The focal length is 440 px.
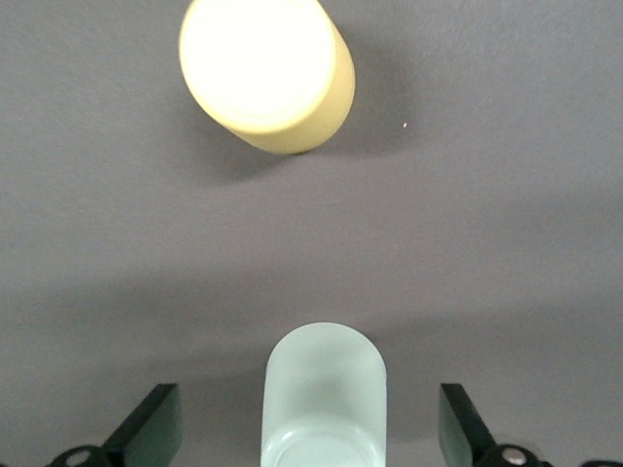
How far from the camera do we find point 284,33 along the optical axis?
0.153 metres

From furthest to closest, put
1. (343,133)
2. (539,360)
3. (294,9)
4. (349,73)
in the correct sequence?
(539,360) > (343,133) > (349,73) > (294,9)

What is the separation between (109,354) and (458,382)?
0.705ft

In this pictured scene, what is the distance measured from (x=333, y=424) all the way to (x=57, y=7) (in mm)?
243

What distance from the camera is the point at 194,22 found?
0.510 ft

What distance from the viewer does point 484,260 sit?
0.253 meters

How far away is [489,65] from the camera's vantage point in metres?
0.231

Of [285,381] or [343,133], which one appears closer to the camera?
[285,381]

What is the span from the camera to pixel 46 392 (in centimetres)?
27.6

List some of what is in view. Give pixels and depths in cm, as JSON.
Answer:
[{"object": "yellow cup", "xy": [268, 62], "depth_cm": 15.6}, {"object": "grey-green cup", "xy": [322, 426], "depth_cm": 17.3}]

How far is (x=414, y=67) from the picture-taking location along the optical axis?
0.763 ft

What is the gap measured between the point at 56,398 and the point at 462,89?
0.303 metres

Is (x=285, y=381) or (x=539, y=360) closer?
(x=285, y=381)

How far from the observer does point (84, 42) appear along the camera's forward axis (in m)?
0.234

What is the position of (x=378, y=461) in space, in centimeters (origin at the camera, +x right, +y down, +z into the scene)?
(2.7, 9.2, 17.4)

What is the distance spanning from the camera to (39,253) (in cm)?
25.8

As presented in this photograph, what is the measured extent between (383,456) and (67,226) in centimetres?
20.8

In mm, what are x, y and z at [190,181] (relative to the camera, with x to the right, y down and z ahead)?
(-67, -29, 248)
